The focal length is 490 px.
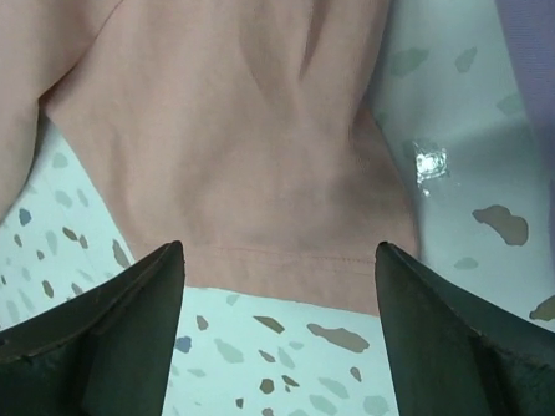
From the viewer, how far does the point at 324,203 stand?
0.205 metres

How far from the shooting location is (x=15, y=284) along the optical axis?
395 mm

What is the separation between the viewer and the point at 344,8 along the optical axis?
0.543 ft

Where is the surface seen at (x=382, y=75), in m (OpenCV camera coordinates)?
(0.037, -0.046, 0.169)

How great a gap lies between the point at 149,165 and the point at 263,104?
81mm

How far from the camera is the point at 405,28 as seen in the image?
0.158 metres

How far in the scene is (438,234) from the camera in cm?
18.3

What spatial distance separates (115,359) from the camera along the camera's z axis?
8.9cm

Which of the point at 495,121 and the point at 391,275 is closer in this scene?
the point at 391,275

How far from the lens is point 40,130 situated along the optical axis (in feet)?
0.950

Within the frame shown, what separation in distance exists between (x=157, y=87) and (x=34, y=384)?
0.601ft

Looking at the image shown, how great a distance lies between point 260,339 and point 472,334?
195mm

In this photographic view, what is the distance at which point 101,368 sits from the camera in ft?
0.273

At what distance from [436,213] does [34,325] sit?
14.0 centimetres

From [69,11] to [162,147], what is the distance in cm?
7.9

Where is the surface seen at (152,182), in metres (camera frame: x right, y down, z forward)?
(-0.065, -0.013, 0.255)

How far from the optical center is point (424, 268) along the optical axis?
11.9cm

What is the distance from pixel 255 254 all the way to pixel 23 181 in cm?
18.4

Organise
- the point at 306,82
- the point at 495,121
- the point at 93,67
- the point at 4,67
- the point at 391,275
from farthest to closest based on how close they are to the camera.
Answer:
the point at 4,67 > the point at 93,67 > the point at 306,82 > the point at 495,121 > the point at 391,275

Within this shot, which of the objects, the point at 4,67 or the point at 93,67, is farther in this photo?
the point at 4,67

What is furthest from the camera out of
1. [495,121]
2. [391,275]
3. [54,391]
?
[495,121]

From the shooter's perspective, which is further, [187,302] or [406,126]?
[187,302]

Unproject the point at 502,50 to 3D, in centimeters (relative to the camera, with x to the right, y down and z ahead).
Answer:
(6.8, -4.8, 14.6)
